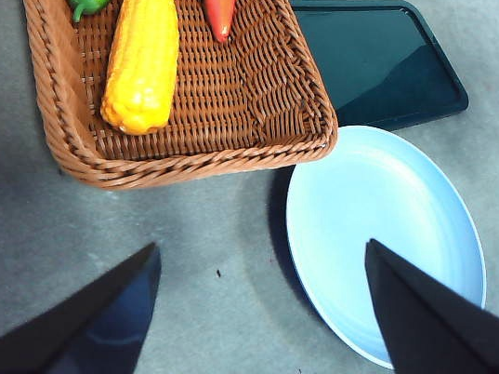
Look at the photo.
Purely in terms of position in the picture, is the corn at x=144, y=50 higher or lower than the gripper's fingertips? In the picture, the corn at x=144, y=50 appears higher than the gripper's fingertips.
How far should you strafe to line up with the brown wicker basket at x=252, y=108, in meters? Around 0.012 meters to the left.
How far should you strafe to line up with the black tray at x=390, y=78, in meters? Around 0.142 meters to the right.
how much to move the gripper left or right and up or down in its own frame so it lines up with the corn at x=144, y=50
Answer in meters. Shift 0.082 meters to the left and 0.035 meters up.
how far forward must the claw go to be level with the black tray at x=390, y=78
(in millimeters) 373 millimeters forward.
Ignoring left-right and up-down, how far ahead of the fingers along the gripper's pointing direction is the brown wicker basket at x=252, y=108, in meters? 0.244 meters ahead.
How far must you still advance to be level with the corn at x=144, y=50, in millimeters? About 185 millimeters.
